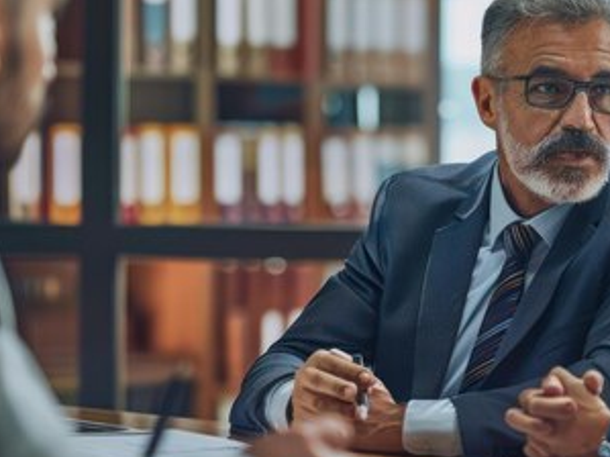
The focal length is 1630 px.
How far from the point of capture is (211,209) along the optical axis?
17.5 feet

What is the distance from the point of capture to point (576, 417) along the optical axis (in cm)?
205

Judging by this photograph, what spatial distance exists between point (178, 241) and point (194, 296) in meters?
1.31

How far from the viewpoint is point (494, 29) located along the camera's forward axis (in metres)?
2.94

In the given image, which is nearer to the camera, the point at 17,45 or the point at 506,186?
the point at 17,45

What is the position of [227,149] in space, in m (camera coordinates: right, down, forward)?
(-0.25, -0.26, 5.41)

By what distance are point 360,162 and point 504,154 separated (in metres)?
2.74

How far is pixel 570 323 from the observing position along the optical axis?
2596 millimetres

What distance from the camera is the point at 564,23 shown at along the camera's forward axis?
281cm

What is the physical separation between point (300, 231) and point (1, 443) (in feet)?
11.6

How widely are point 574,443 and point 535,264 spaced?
69 centimetres

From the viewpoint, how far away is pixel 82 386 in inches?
196

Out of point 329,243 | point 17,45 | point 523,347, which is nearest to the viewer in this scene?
point 17,45

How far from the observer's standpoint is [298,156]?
5501mm

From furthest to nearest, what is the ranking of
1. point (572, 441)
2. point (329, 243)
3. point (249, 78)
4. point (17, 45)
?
point (249, 78) → point (329, 243) → point (572, 441) → point (17, 45)

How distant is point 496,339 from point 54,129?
2.93 meters

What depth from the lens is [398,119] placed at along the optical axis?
18.8 ft

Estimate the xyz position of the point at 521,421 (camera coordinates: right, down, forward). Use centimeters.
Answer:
(28, 25, 207)

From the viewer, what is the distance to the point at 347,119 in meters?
5.72

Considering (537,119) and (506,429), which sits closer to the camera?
(506,429)

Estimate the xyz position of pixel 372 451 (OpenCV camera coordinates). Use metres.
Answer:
(0.09, 0.31, 2.29)

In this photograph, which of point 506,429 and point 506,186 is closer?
point 506,429

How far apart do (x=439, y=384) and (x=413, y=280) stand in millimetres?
204
